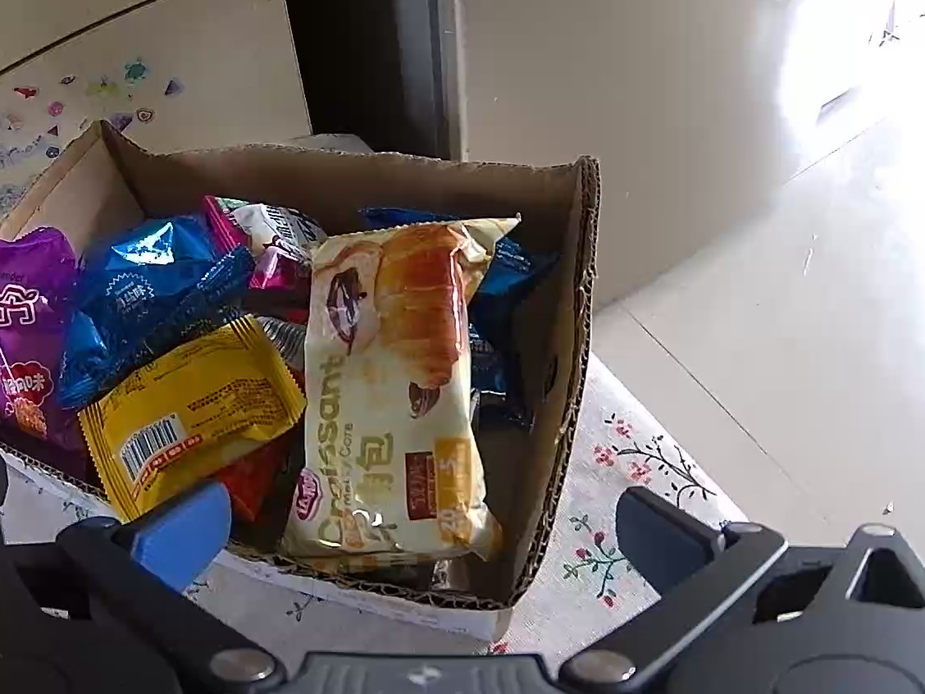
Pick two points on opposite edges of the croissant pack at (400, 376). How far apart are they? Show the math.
Real span ≈ 11.1 cm
Edges: (391, 565), (409, 225)
Span in the image = √((409 - 391)² + (565 - 225)²) = 340 px
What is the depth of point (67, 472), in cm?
22.6
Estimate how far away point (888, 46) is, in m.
1.025
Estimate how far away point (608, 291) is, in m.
0.637
